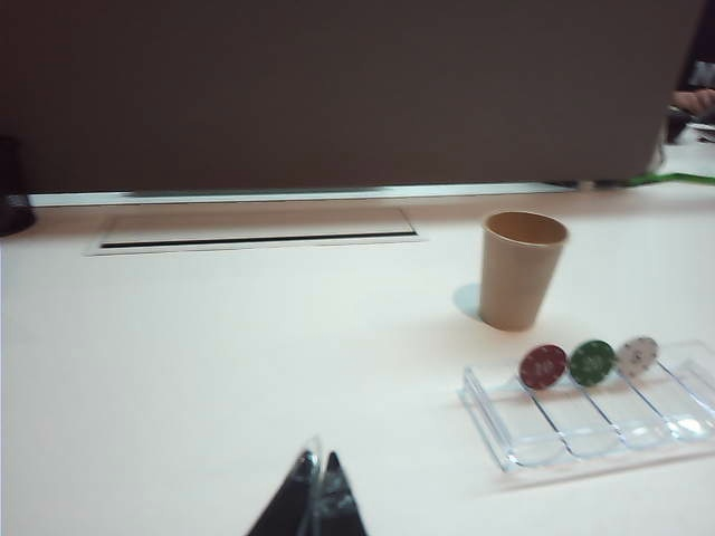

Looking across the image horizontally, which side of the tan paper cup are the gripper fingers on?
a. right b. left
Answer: b. left
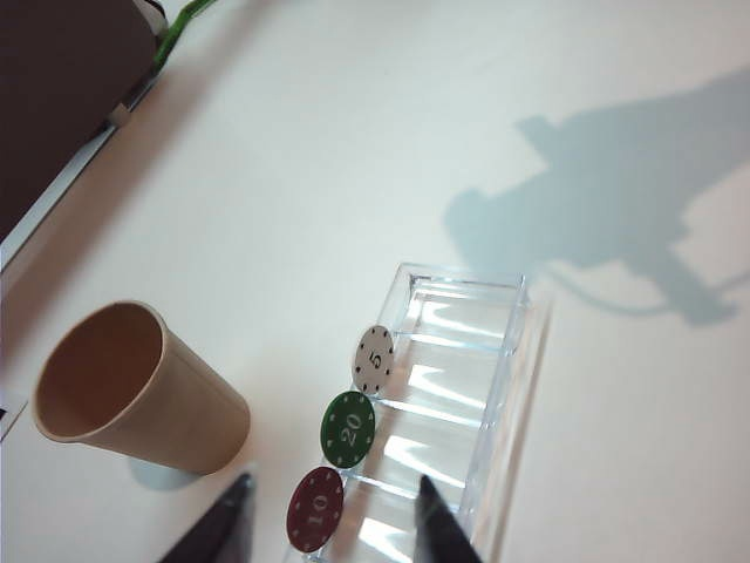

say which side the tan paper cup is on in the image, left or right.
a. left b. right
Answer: a. left
